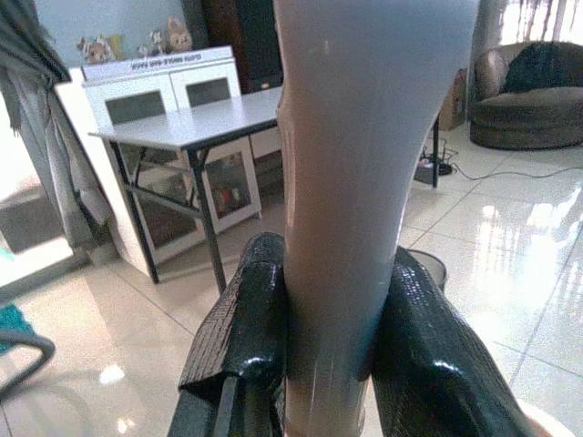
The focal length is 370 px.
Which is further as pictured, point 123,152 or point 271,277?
point 123,152

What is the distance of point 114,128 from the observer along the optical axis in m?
1.21

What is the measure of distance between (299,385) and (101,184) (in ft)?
5.18

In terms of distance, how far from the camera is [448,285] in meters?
1.24

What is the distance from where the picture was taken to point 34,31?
128.3 cm

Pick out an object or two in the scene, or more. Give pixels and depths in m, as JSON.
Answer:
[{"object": "white cabinet", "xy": [173, 78], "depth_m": 1.405}]

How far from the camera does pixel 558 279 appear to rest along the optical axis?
119.4 cm

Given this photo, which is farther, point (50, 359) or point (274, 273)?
point (50, 359)

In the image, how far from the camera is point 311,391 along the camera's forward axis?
0.08m

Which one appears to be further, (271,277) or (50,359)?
(50,359)

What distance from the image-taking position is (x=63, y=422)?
94.5cm

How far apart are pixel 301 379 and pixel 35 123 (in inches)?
66.53

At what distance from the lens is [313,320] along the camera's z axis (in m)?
0.07

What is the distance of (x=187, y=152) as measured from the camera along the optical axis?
894 mm

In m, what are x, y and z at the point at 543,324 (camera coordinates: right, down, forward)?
(0.689, 0.296, 1.037)

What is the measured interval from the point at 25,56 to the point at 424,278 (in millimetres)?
1652

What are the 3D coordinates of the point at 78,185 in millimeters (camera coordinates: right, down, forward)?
(-844, -128, 1446)
